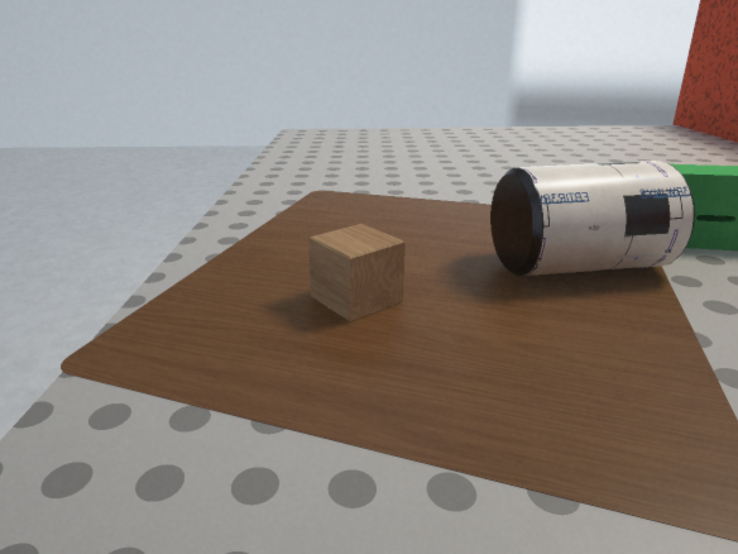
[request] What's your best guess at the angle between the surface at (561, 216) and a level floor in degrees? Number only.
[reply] 67
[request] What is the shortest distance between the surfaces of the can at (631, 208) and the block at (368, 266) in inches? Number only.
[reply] 3.2
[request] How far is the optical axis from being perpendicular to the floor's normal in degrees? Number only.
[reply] 25
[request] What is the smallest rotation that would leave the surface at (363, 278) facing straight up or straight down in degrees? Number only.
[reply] 90
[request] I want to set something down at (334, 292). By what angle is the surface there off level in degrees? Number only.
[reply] 90
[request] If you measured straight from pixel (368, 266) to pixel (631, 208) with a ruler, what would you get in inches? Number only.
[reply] 6.8
